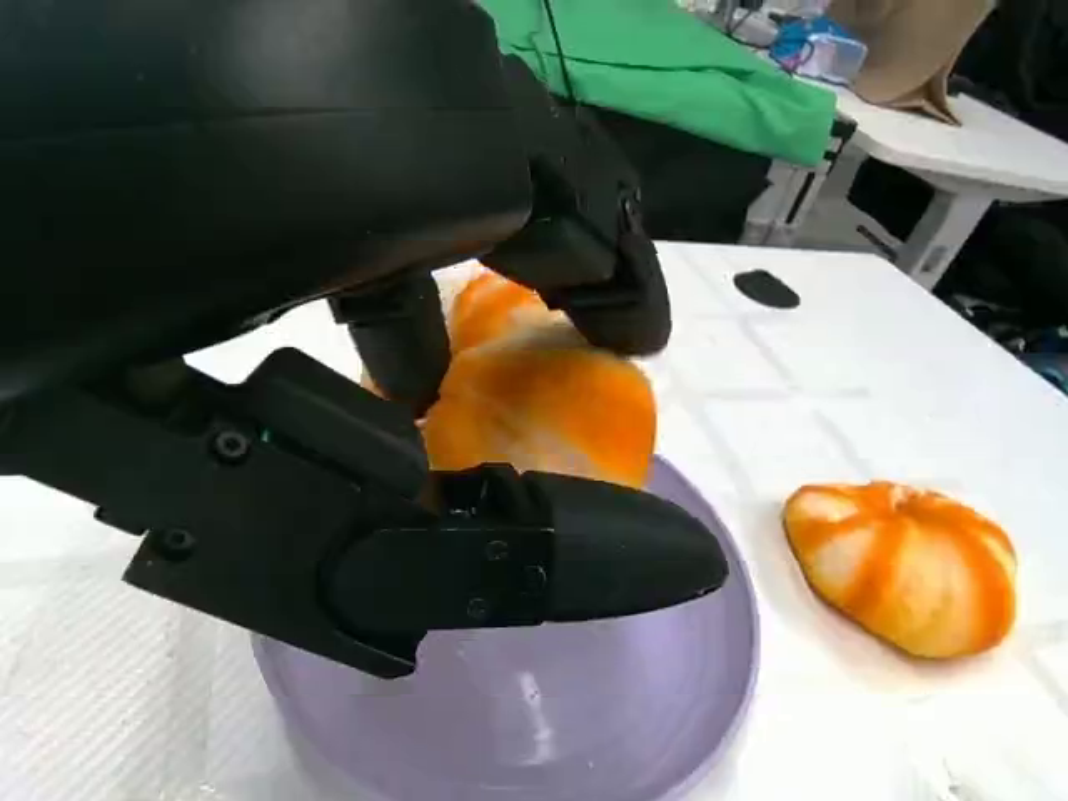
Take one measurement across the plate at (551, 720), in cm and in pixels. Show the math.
Real size ≈ 17.0 cm
Edge pixels: (339, 774), (751, 588)
Size in the image = √((751 - 339)² + (774 - 588)²) = 452 px
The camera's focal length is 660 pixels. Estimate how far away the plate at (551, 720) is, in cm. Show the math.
Depth = focal length × real size / size in the image = 660 × 17.0 / 452 = 24.8 cm
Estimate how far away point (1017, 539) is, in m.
0.373
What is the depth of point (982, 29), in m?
1.273
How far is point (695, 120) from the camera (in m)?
0.698
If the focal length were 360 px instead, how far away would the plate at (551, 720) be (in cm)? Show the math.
Depth = focal length × real size / size in the image = 360 × 17.0 / 452 = 13.5 cm
